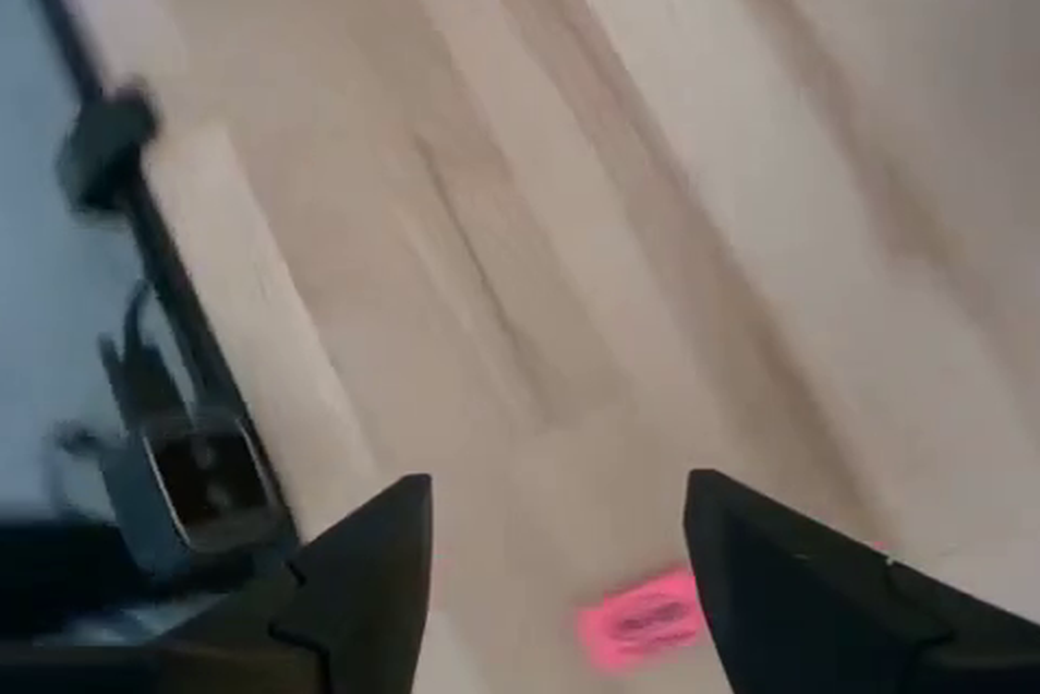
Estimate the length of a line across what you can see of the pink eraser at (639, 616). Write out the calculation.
Actual size ~ 2.2 cm
Edges: (628, 588), (656, 654)
Size in pixels = sqrt((656 - 628)**2 + (654 - 588)**2) = 72 px
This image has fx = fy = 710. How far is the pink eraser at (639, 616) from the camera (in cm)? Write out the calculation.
Distance from the camera = focal length * actual size / size in pixels = 710 * 2.2 / 72 = 21.7 cm
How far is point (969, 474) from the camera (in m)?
0.185
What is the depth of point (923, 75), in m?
0.186
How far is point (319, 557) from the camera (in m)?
0.075
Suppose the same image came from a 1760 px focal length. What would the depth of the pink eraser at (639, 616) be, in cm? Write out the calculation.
Distance from the camera = focal length * actual size / size in pixels = 1760 * 2.2 / 72 = 53.8 cm
